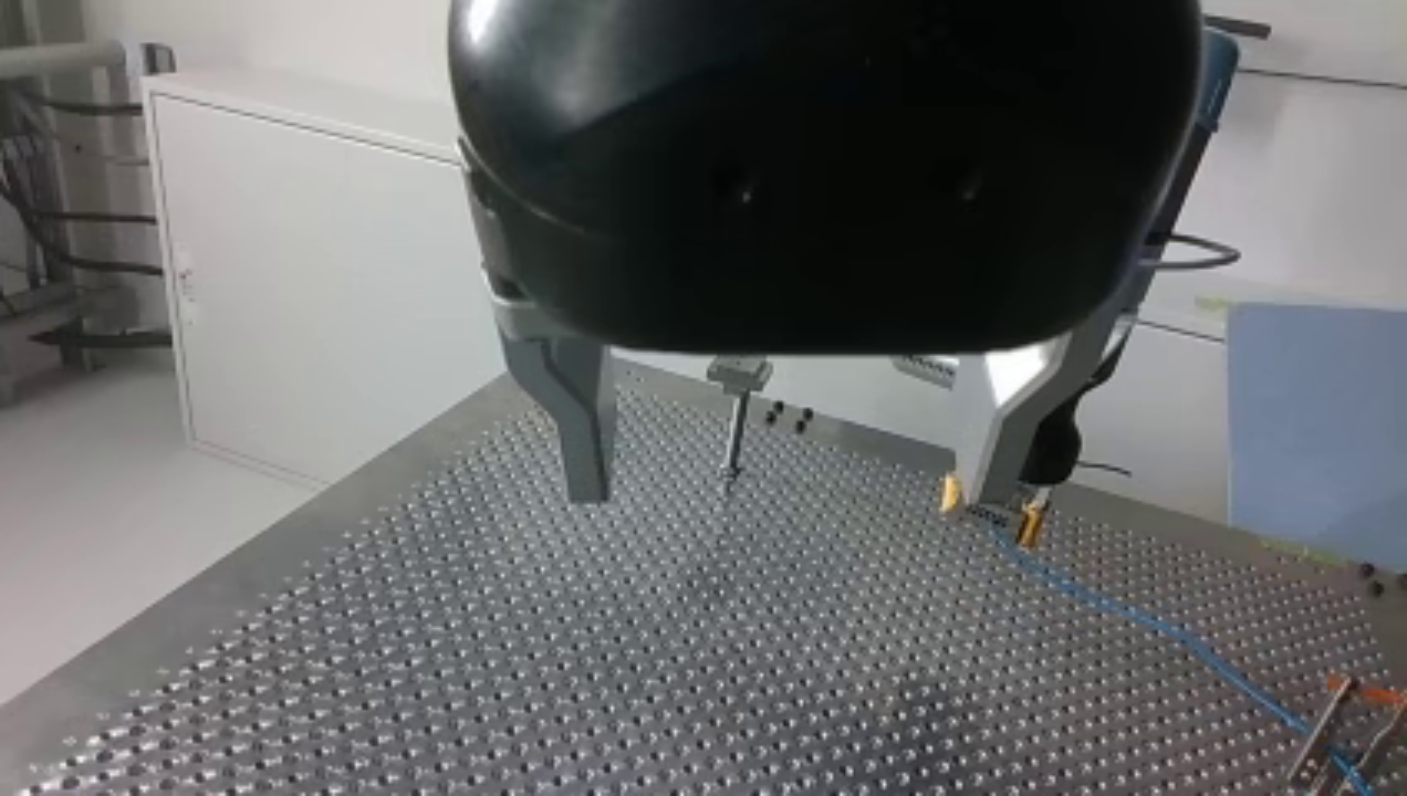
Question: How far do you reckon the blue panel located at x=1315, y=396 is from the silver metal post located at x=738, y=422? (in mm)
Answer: 717 mm.

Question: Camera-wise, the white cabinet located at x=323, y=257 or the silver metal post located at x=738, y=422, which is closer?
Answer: The silver metal post.

